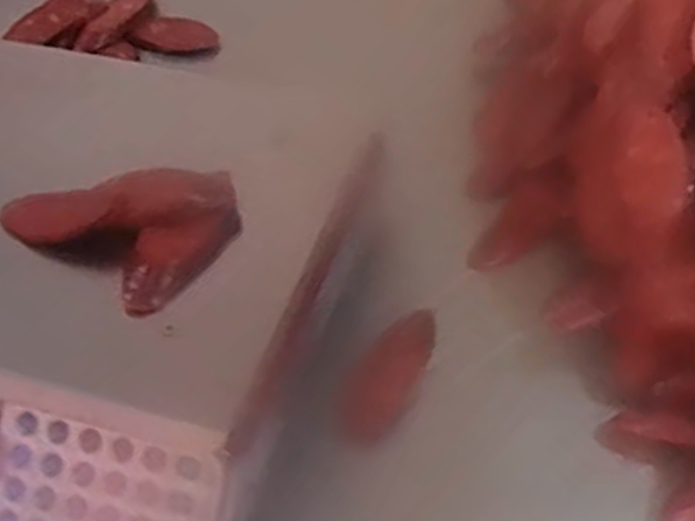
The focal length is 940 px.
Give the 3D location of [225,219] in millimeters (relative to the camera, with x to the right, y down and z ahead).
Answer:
(-71, -24, 556)

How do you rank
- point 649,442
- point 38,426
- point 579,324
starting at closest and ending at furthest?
1. point 38,426
2. point 649,442
3. point 579,324

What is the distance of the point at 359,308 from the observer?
2.086 feet

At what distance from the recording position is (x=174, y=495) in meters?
0.504

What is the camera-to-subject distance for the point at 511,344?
633mm

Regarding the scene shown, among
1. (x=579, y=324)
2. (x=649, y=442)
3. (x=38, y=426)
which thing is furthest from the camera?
(x=579, y=324)

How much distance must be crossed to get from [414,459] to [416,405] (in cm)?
3.7

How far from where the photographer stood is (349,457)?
1.912 ft

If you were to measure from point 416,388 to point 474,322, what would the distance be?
0.065 metres

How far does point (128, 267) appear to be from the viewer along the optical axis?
0.546 meters

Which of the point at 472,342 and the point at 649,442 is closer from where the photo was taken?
the point at 649,442

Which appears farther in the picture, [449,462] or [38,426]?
[449,462]

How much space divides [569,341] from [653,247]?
0.105 meters

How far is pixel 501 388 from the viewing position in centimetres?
61.4

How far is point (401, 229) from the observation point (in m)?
0.680

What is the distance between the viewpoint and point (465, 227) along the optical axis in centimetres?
68.4

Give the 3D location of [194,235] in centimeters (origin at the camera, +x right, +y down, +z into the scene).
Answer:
(-8.8, -1.4, 54.5)

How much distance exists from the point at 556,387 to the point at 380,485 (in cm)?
13.2

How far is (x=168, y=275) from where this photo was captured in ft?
1.766

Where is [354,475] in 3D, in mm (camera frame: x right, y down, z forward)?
(4, 131, 577)

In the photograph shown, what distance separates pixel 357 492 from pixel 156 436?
13.4 cm

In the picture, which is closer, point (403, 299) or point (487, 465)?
point (487, 465)

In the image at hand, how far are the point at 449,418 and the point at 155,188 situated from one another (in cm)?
23.3
